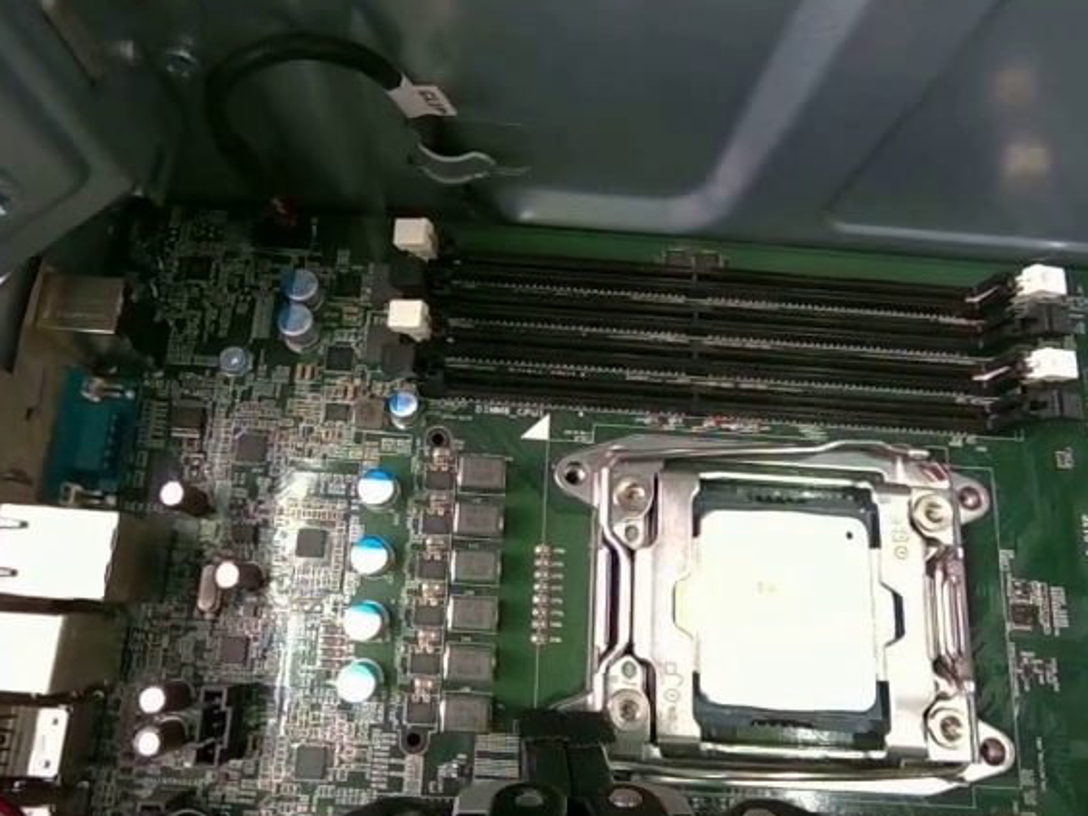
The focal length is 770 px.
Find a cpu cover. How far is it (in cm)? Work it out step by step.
Pixel: (766, 465)
Edges: (588, 608), (966, 620)
Size in pixels = √((966 − 588)² + (620 − 608)²) = 378 px
Real size ≈ 8.4 cm
Depth = focal length × real size ÷ size in pixels = 770 × 8.4 ÷ 378 = 17.1 cm
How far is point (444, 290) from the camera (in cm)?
17.6
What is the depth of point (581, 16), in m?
0.13
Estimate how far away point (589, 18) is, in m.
0.13
